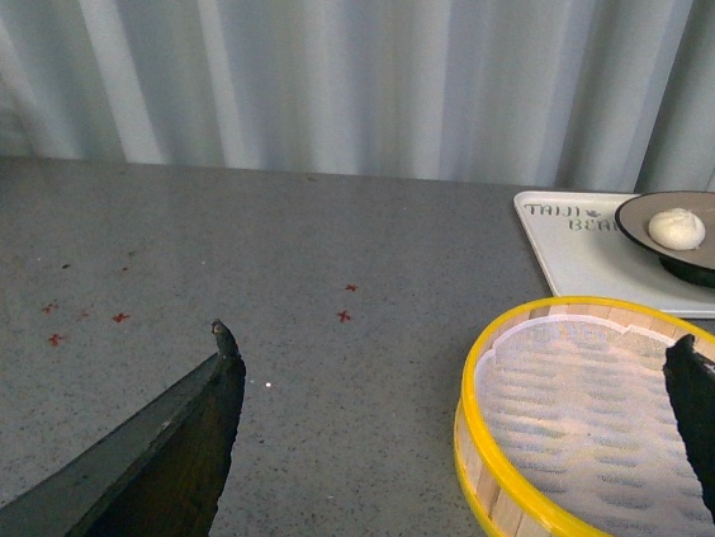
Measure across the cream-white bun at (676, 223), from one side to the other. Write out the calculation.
Physical size ≈ 4.9 cm
Opposite edges: (676, 208), (676, 249)
Size in pixels = 249 − 208 = 41 px
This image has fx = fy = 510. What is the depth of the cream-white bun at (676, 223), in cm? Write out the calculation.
Depth = focal length × physical size / size in pixels = 510 × 4.9 / 41 = 61.0 cm
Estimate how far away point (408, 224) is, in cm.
66.0
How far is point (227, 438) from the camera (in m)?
0.09
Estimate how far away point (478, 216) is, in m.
0.69
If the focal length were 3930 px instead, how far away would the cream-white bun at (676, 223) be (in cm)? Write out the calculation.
Depth = focal length × physical size / size in pixels = 3930 × 4.9 / 41 = 469.7 cm
